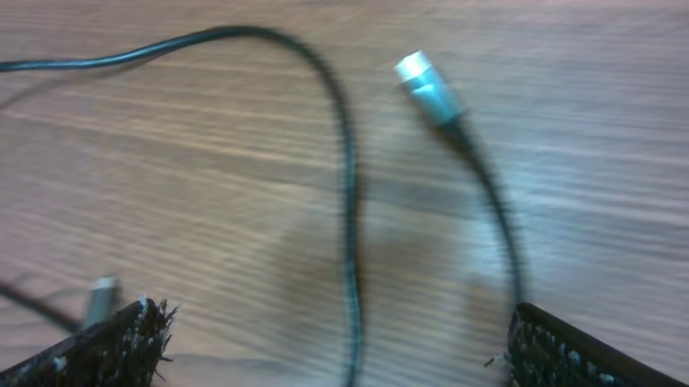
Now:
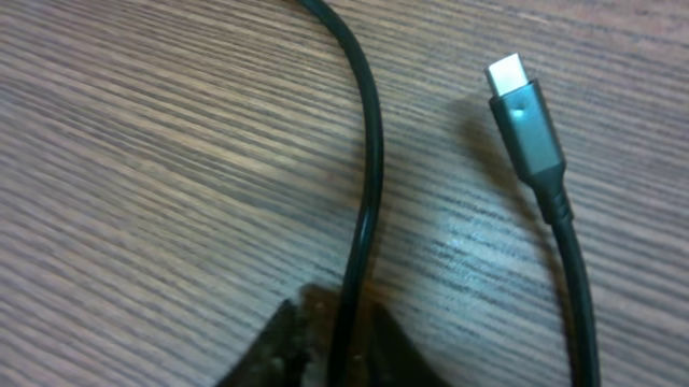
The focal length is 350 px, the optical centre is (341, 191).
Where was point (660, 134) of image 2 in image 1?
[538, 79]
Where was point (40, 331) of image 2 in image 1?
[168, 287]
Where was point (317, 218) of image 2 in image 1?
[321, 183]
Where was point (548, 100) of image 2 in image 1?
[459, 72]
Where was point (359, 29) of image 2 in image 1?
[325, 52]
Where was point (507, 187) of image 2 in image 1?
[440, 137]
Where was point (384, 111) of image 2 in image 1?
[352, 104]
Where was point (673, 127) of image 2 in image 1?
[545, 72]
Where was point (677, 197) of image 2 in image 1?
[554, 119]
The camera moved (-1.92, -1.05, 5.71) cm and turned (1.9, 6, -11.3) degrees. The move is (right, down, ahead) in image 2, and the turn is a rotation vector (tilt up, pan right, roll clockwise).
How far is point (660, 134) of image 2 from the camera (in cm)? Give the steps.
In image 1: (538, 79)
Lens distortion: small
Corrected for the turn = (538, 79) rotated by (-1.9, -6, 11.3) degrees = (507, 132)
Parallax in x = 507 - 660 = -153 px
Pixels from centre = 507 - 341 = 166 px
Depth = (focal length · move right - pixels from centre · move ahead) / parallax = (350 · (-1.92) - 166 · 5.71) / (-153) = (-672 - 947.86) / (-153) = -1619.86 / (-153) = 10.6 cm
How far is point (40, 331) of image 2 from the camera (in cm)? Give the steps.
In image 1: (168, 287)
Lens distortion: small
Corrected for the turn = (168, 287) rotated by (-1.9, -6, 11.3) degrees = (100, 264)
Parallax in y = 264 - 331 = -67 px
Pixels from centre = 264 - 191 = 73 px
Depth = (focal length · move down - pixels from centre · move ahead) / parallax = (350 · (-1.05) - 73 · 5.71) / (-67) = (-367.5 - 416.83) / (-67) = -784.33 / (-67) = 11.7 cm
